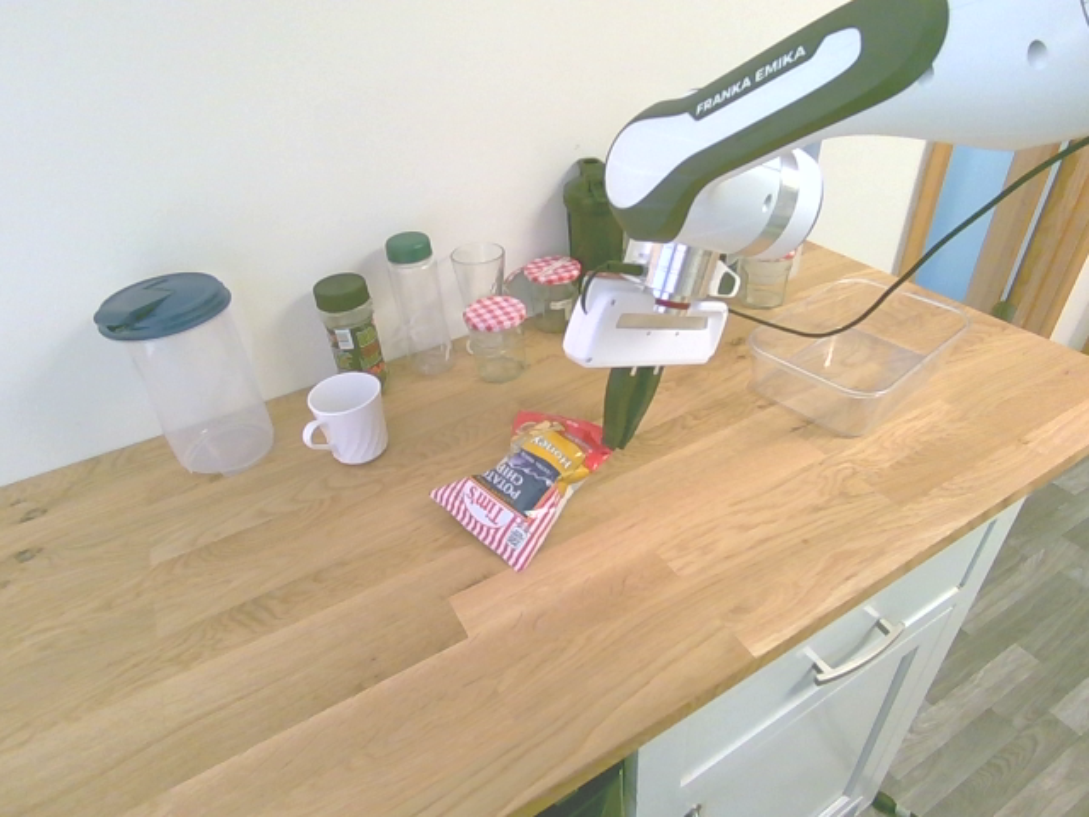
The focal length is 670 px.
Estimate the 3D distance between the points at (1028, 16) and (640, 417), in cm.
45.5
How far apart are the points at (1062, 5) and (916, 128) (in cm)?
7.6
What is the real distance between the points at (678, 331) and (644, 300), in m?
0.07
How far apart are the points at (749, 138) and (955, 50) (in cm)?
11.0
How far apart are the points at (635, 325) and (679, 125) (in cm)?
21.3
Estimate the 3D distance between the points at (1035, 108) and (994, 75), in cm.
2.7
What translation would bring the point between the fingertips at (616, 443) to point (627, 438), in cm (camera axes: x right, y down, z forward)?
1.1, -0.6, -0.2
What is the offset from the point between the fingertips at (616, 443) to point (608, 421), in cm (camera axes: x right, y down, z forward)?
-1.1, -2.4, -2.0
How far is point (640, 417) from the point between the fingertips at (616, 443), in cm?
3.8
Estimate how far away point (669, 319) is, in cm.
66.0
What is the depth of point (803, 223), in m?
0.52
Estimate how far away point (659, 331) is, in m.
0.65
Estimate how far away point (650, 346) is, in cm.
65.6
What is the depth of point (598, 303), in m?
0.59
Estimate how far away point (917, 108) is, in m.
0.35
